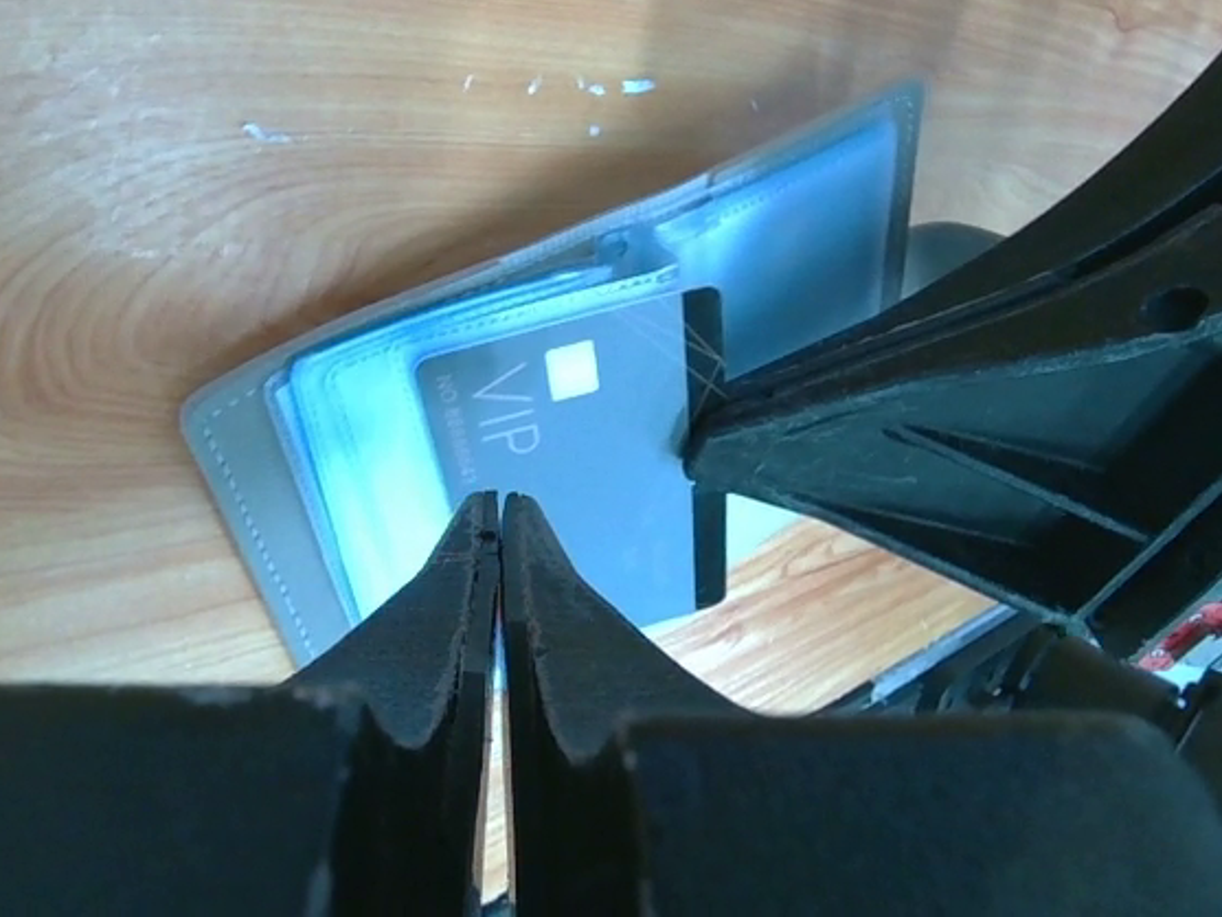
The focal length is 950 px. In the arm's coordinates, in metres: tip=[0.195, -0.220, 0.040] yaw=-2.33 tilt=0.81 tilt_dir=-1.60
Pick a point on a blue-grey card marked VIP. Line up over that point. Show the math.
Blue-grey card marked VIP: at (556, 402)
Where the gripper would land: (420, 463)
Gap right in the image ~ 0.023 m
Gap up in the image ~ 0.009 m
Image right, in the arm's axes = (cos(yaw), sin(yaw)) = (cos(-2.33), sin(-2.33)) = (-0.688, -0.725)
Image up, in the arm's axes = (-sin(yaw), cos(yaw)) = (0.725, -0.688)
Move = gap right * image right + gap up * image up = 0.023 * (-0.688, -0.725) + 0.009 * (0.725, -0.688) = (-0.009, -0.023) m
Target = tip + move = (0.195, -0.220) + (-0.009, -0.023) = (0.186, -0.243) m
Length of the move = sqrt((-0.009)**2 + (-0.023)**2) = 0.025 m
Lined up before the move (within 0.02 m)? 0.025 >= 0.02, so no
